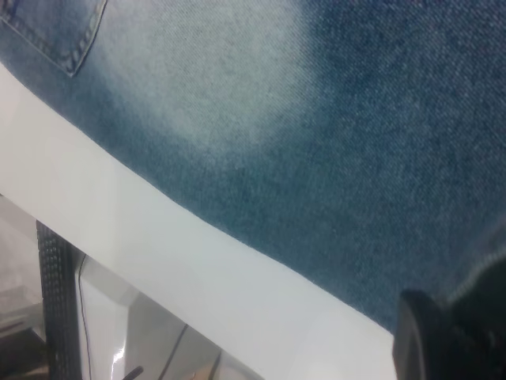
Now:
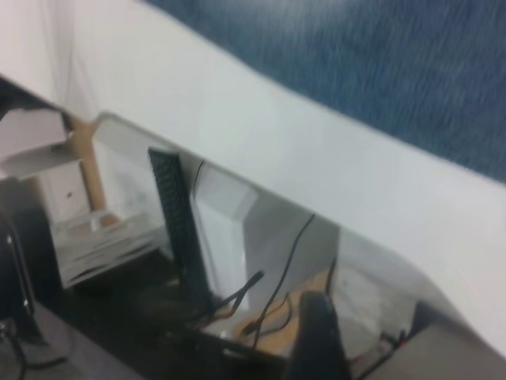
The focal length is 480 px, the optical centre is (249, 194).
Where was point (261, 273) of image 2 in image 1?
[140, 369]
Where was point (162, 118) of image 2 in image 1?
[47, 206]
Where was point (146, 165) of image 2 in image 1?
[32, 235]
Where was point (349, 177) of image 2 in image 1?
[224, 296]
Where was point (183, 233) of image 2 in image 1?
[61, 314]
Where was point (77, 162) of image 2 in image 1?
out of view
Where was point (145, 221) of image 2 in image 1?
[20, 296]
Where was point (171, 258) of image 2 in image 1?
[43, 341]
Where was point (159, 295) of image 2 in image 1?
out of view
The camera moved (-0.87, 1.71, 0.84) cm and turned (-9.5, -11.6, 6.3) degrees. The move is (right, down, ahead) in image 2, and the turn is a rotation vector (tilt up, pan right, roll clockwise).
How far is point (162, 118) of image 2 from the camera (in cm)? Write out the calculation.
In image 1: (47, 206)
Lens distortion: small
Corrected for the turn = (47, 206) rotated by (9.5, 11.6, -6.3) degrees = (151, 143)
Disparity in y = 143 − 118 = 25 px
Pixels from centre = 143 − 194 = -51 px
Depth = (focal length × move down − pixels from centre × move ahead) ÷ disparity = (480 × 1.71 − (-51) × 0.84) ÷ 25 = (820.8 − (-42.84)) ÷ 25 = 863.64 ÷ 25 = 34.5 cm
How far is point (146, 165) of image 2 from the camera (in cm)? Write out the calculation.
In image 1: (32, 235)
Lens distortion: small
Corrected for the turn = (32, 235) rotated by (9.5, 11.6, -6.3) degrees = (142, 172)
Disparity in y = 172 − 165 = 7 px, too small to triangulate
Estimated depth ≈ 122.7 cm
